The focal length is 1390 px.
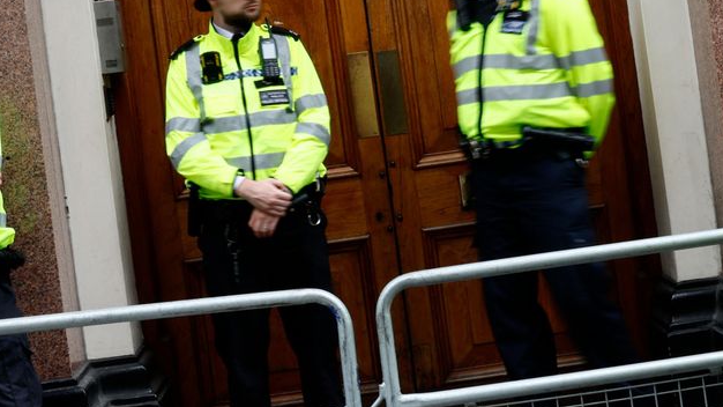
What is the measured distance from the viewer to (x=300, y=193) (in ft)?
17.8

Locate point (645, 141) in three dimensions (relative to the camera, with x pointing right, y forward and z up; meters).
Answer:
(1.25, 6.07, 0.27)

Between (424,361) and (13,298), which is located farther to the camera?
(424,361)

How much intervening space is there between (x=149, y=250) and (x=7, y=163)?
2.85ft

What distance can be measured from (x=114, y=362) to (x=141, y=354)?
0.51 ft

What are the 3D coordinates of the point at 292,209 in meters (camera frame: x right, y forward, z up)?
(-0.27, 5.44, -0.02)

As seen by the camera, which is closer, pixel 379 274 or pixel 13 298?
pixel 13 298

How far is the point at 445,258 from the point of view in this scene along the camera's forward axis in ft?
20.6

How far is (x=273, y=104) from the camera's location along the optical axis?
544 cm

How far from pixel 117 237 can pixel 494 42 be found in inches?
72.7

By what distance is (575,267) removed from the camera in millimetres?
5115

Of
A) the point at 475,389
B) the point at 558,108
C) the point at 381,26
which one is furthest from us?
the point at 381,26

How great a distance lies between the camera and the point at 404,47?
6156 millimetres

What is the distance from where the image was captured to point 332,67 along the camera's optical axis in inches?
243

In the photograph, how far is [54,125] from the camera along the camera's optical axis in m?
5.82

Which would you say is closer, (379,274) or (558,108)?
(558,108)

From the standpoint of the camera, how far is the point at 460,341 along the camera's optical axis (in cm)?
631

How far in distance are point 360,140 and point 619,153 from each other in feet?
3.81

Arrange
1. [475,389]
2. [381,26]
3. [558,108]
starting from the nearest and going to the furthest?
[475,389]
[558,108]
[381,26]

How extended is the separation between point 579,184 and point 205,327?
77.8 inches

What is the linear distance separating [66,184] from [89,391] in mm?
862

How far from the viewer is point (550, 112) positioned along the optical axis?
516 cm

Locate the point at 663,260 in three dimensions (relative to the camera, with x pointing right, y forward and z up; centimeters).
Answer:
(133, 609, -25)
